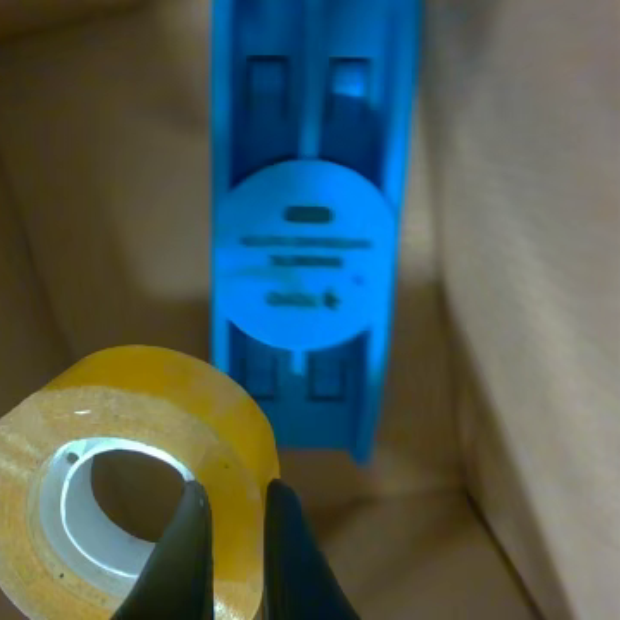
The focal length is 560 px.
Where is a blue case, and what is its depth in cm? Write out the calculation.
Pixel: (312, 57)
Edge pixels: (212, 231), (398, 231)
Span in pixels = 398 − 212 = 186 px
Real span ≈ 5.1 cm
Depth = focal length × real span ÷ span in pixels = 560 × 5.1 ÷ 186 = 15.4 cm
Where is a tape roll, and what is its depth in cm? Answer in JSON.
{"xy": [140, 402], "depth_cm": 9.2}
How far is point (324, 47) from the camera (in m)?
0.147
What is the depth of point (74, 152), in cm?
17.7
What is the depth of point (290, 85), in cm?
15.0
